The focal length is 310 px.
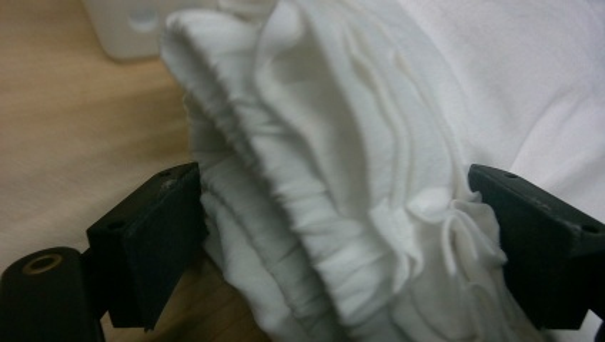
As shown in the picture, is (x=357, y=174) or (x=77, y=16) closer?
(x=357, y=174)

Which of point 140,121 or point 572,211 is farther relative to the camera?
point 140,121

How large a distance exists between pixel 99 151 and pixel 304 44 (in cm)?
8.0

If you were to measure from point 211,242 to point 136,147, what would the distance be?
0.05 meters

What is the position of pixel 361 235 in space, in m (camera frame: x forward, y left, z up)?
(0.065, -0.012, -0.014)

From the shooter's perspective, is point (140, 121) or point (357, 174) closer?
point (357, 174)

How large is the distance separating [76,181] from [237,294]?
6.2 cm

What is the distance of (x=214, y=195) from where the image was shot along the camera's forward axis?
82mm

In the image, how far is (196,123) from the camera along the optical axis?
0.08 meters

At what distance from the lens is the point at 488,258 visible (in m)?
0.07

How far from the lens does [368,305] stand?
63 mm

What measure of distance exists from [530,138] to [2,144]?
197mm

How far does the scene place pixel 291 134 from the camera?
0.220 ft

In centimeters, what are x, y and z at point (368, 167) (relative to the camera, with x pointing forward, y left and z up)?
(6.4, -1.4, 0.1)

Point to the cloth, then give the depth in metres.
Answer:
[343,214], 0.066 metres

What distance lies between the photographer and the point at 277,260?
7.2cm

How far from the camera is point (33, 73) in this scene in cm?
10.6

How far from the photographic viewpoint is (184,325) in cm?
9.1
